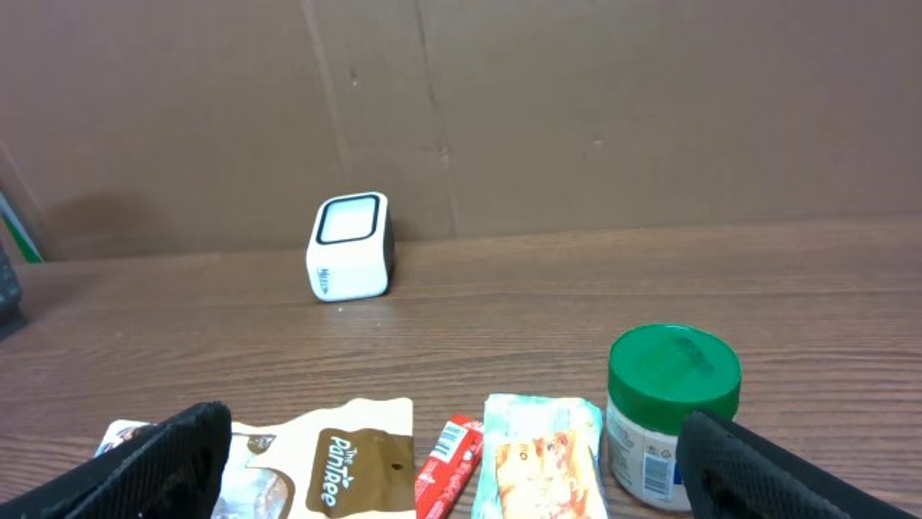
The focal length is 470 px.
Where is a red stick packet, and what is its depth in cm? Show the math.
Pixel: (453, 460)
Edges: (428, 458), (467, 480)
Apparent size = sqrt((467 - 428)^2 + (480 - 458)^2) = 45 px
Actual size ≈ 2.8 cm
Distance = focal length * actual size / apparent size = 470 * 2.8 / 45 = 29.2 cm
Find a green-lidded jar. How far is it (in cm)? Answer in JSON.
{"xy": [673, 365], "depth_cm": 24.8}
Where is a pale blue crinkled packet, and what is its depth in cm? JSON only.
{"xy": [520, 417], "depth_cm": 30.8}
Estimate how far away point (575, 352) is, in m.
0.40
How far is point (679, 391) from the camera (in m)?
0.23
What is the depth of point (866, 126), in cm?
49.7
